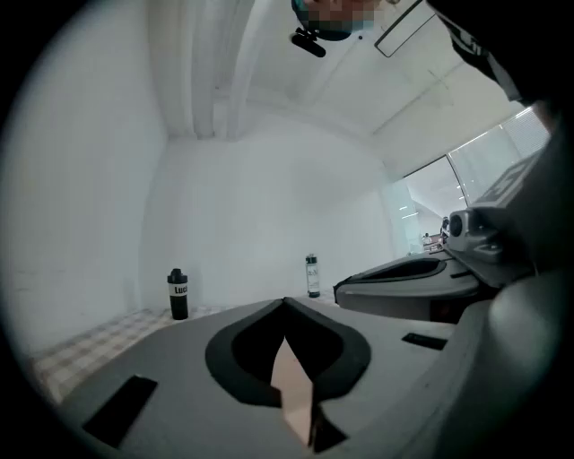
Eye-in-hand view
[INFO] measured depth of pixel 273,284: 76 cm.
[INFO] 3D distance between pixel 334,231 and pixel 287,108: 176 cm.
[INFO] range to pixel 239,232: 76 cm.
[INFO] pixel 287,108 z distance from camera: 147 cm.
[INFO] pixel 256,240 depth (from camera): 79 cm.
[INFO] pixel 378,140 depth: 216 cm.
[INFO] pixel 334,231 z distance from camera: 103 cm.
